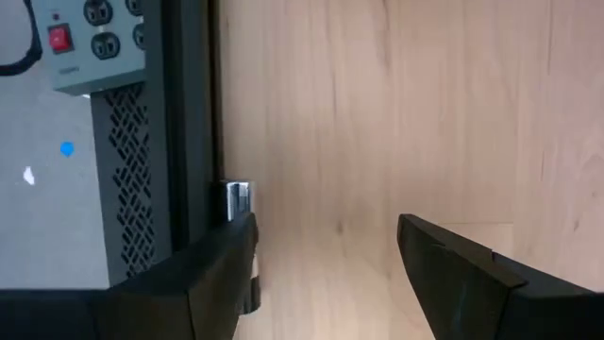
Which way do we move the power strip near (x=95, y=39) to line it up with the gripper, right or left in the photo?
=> Right.
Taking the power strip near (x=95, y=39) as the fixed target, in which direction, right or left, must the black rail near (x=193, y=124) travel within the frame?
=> Left.
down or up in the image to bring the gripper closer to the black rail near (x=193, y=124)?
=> Up.
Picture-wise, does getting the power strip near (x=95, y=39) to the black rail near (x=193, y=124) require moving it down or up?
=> Down.
